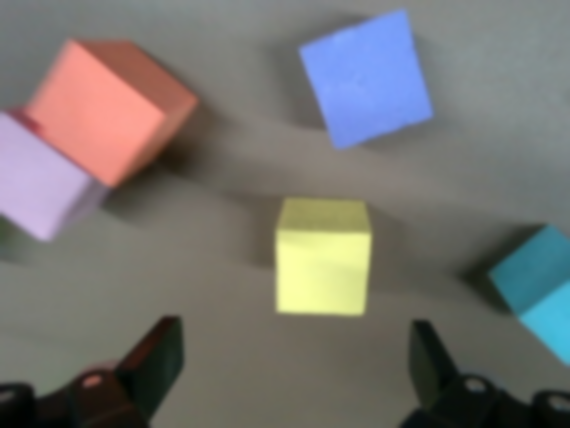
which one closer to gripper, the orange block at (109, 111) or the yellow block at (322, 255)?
Closer one's the yellow block.
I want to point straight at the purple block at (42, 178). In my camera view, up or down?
Move the hand up.
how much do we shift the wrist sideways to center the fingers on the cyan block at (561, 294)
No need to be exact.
Approximately 17 cm to the right.
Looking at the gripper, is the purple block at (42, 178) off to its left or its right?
Left for the purple block at (42, 178).
